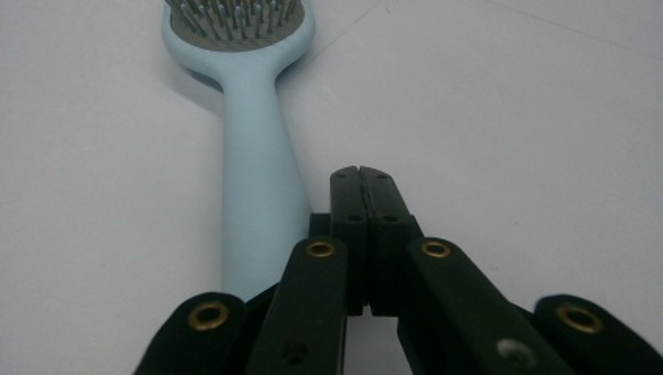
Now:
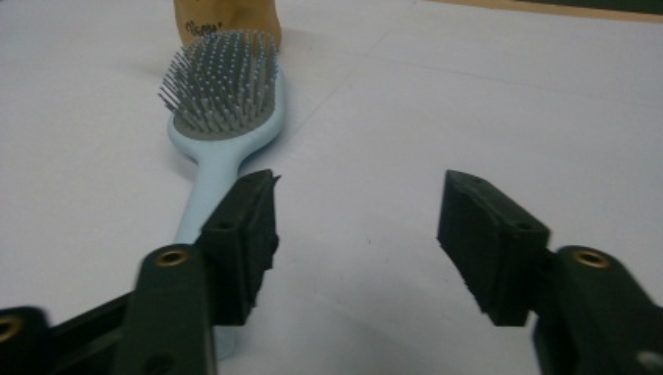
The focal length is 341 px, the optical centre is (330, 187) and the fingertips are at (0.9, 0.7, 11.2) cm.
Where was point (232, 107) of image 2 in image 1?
[250, 5]
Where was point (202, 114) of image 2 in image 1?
[205, 11]
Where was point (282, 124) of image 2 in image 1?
[311, 37]
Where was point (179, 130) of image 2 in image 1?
[177, 32]
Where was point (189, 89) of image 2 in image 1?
out of view
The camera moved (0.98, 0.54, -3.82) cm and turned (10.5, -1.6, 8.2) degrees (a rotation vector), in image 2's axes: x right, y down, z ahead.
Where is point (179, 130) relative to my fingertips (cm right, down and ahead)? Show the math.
In image 1: (177, 32)
Lens distortion: small
Corrected for the turn = (177, 32) rotated by (-10.5, 1.6, -8.2) degrees = (182, 124)
Parallax in y = 124 - 130 = -6 px, too small to triangulate
Estimated depth ≈ 19.5 cm
Right of the camera = (x - centre x) · depth / focal length = (179 - 330) · 19.5 / 341 = -8.6 cm
Down from the camera = (y - centre y) · depth / focal length = (130 - 187) · 19.5 / 341 = -3.3 cm
Offset = (right, down, depth) - fingertips = (-8.6, -3.3, 19.5) - (0.9, 0.7, 11.2) = (-9.5, -4.0, 8.3) cm
Is that point where the fingertips would close? no
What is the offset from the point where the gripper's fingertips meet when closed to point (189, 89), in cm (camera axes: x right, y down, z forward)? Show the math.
In image 1: out of view, so can't triangulate
Estimated depth ≈ 20.0 cm
Right of the camera = (x - centre x) · depth / focal length = (189 - 330) · 20.0 / 341 = -8.3 cm
Down from the camera = (y - centre y) · depth / focal length = (89 - 187) · 20.0 / 341 = -5.7 cm
Offset = (right, down, depth) - fingertips = (-8.3, -5.7, 20.0) - (0.9, 0.7, 11.2) = (-9.2, -6.4, 8.8) cm
Is that point where the fingertips would close? no
